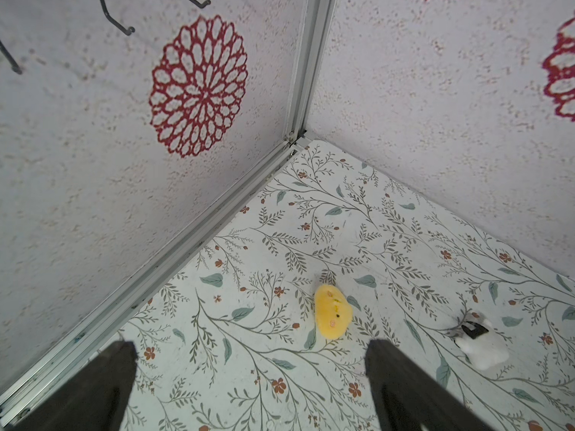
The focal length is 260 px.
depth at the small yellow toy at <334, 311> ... 32.2 cm
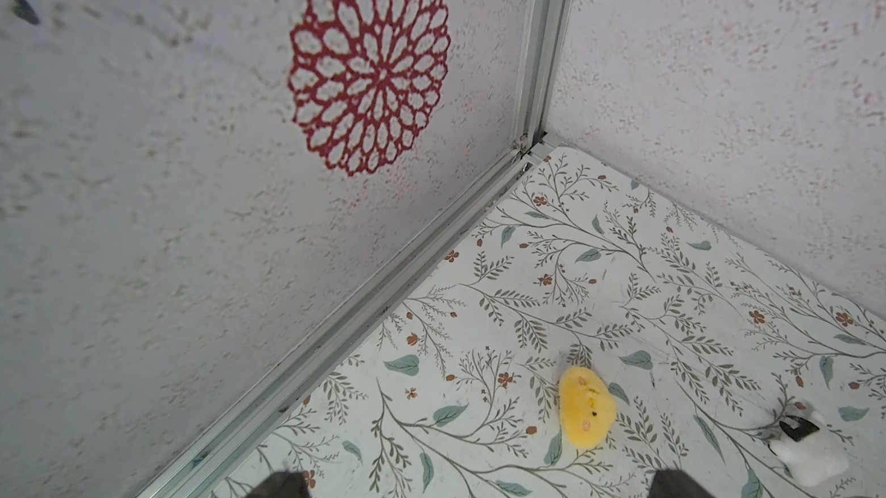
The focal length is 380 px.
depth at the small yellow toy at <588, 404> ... 31.8 cm
